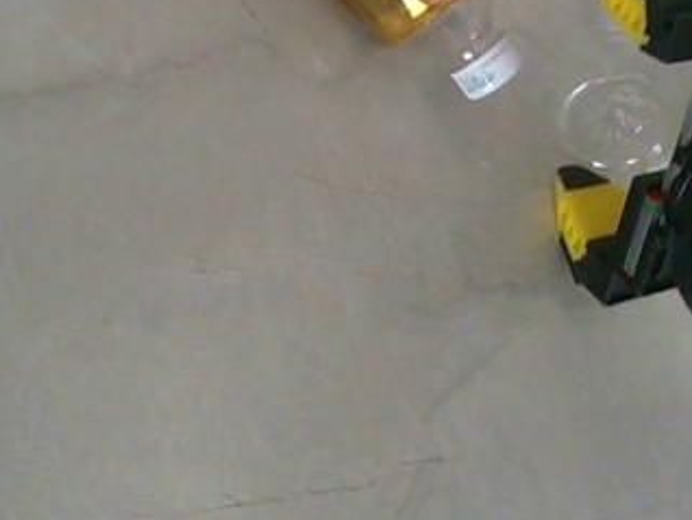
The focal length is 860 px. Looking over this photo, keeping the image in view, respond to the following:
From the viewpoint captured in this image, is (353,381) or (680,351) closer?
(353,381)

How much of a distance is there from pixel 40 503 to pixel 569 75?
367 mm

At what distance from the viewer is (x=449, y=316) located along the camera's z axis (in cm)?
37.7

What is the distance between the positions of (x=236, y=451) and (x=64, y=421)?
0.061m

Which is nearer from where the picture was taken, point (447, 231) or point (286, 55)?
point (286, 55)

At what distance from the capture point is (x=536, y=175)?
44.4 centimetres

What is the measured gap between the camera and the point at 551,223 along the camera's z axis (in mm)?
441

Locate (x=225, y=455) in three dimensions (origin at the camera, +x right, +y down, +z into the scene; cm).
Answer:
(-4.0, 6.5, 29.4)

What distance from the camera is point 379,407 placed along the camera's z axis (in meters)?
0.341

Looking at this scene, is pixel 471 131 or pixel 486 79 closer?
pixel 486 79

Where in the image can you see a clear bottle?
(612, 125)

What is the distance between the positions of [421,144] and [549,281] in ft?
0.326

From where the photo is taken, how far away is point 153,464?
277mm

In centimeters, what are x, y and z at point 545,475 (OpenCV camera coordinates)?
(9.0, 9.7, 39.1)

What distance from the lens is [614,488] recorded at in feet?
1.379

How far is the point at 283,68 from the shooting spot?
13.84 inches

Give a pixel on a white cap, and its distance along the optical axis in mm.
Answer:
(486,70), 373 mm

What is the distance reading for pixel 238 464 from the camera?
0.296 metres

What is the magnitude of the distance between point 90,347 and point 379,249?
13.3cm
